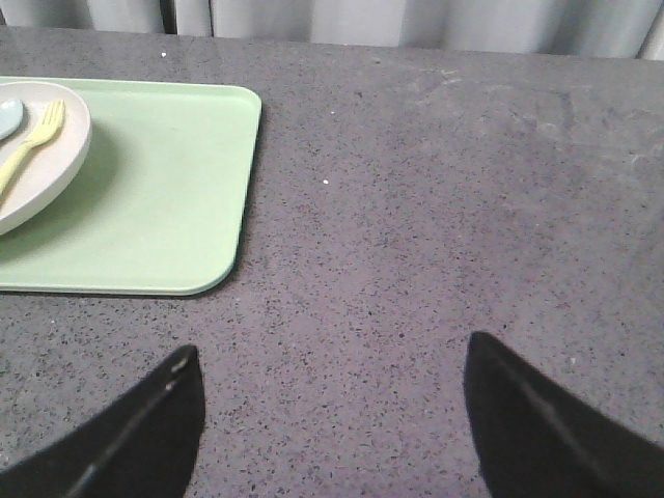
Input: camera to the plate @ <47, 156> distance pls
Reply in plain English.
Output: It's 45.7 centimetres away.
Input: Tell me the distance between the camera and point <344, 86>. Reply in plain English.
Output: 56.9 centimetres.
Input: Report the point-to-point distance between point <59, 374> and the tray @ <155, 187>. Reply in plain English.
Output: Straight line: 17.5 centimetres.
Input: Guess how far the tray @ <155, 187> is from the lens. Reply in plain English.
Output: 43.9 centimetres from the camera.
Input: Work out whether point <315, 293> or point <20, 184> is the more distant one. Reply in plain English.
Output: My answer is point <20, 184>.
Input: Where along the depth axis is point <203, 414>, counting from the camera? Reply in plain English.
Output: Maybe 10.9 centimetres.
Input: does point <59, 374> sit further than 17 centimetres away from the lens
Return a boolean.
Output: true
